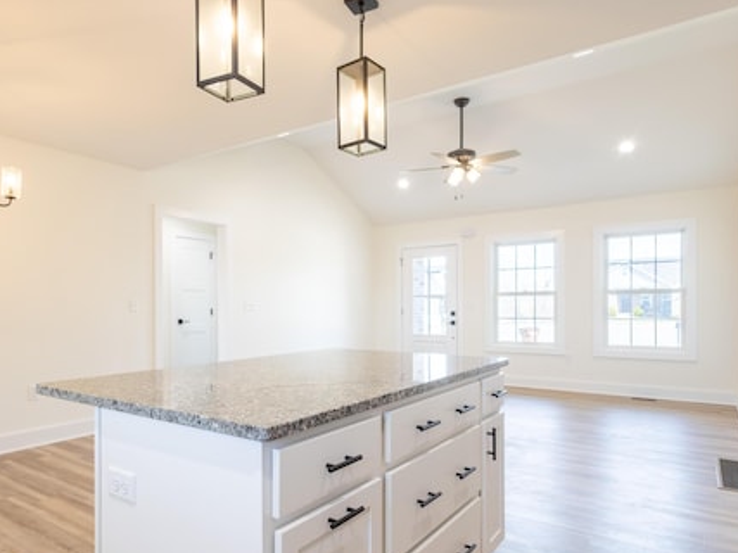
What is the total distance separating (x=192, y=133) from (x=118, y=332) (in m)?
1.99

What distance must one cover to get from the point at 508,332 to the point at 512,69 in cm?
487

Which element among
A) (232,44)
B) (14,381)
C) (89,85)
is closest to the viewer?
(232,44)

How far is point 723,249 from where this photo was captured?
250 inches

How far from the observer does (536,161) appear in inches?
254

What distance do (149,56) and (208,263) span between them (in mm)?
3508

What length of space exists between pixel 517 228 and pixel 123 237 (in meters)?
5.15

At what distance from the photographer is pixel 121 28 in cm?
251

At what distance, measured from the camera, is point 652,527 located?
2779 mm

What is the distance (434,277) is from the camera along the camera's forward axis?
8.17 meters

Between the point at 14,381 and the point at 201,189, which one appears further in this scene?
the point at 201,189

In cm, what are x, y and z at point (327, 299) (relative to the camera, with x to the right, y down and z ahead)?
(-62, 35, 747)

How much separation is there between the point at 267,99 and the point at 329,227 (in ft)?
13.7

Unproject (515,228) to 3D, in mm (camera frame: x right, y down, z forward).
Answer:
(1989, -634, 7513)

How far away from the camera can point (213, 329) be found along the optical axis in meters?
6.15

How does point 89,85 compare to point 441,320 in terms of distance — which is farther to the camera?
point 441,320

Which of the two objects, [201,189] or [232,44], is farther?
[201,189]

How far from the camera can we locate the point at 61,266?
421 cm

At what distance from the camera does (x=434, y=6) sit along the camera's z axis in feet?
8.22

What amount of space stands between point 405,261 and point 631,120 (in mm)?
3661

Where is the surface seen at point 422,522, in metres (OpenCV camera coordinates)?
(0.17, 0.80, 1.66)

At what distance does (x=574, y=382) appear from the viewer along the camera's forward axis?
697 centimetres

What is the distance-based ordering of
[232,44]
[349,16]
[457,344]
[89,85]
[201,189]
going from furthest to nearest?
[457,344], [201,189], [89,85], [349,16], [232,44]
